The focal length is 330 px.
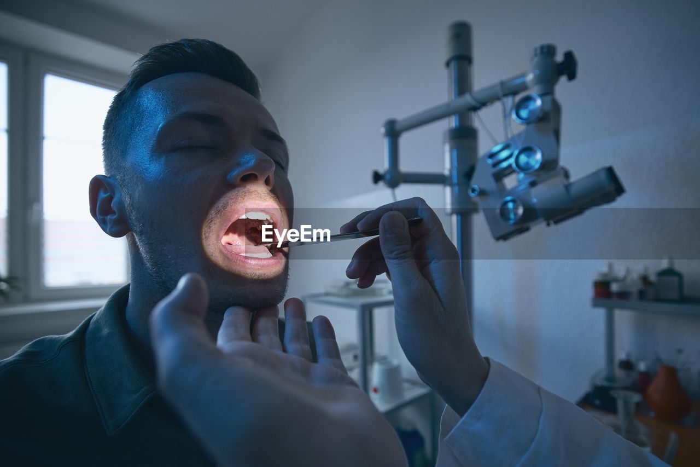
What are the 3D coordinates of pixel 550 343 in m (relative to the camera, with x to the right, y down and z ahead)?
(0.67, 0.37, 1.11)

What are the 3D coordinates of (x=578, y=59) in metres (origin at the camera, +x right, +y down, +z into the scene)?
(0.72, -0.55, 1.05)

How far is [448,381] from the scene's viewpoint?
47cm

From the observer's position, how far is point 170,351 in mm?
231

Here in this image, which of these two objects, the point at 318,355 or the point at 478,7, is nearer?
the point at 318,355

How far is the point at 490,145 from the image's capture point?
4.07ft

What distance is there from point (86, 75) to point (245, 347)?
2.18ft

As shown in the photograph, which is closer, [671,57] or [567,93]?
[671,57]

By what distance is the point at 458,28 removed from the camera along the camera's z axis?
0.85m

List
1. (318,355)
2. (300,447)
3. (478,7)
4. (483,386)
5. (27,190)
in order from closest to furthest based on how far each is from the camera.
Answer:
(300,447)
(318,355)
(483,386)
(27,190)
(478,7)

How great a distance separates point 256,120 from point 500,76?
1.07 meters

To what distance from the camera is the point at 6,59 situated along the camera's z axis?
0.80 m

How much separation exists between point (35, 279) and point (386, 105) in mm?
1404

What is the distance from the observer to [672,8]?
35.1 inches

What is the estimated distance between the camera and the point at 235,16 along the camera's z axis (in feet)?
1.77

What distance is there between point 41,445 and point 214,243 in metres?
0.34

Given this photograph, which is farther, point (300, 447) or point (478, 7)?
point (478, 7)

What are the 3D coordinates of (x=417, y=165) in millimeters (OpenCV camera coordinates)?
(299, -303, 1482)

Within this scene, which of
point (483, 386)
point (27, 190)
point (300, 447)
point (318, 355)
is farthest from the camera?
point (27, 190)

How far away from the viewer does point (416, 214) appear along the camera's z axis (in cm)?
49

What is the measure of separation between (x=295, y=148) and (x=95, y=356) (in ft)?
2.12

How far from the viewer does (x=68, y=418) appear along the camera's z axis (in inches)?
17.7

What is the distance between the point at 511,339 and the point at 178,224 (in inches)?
46.3
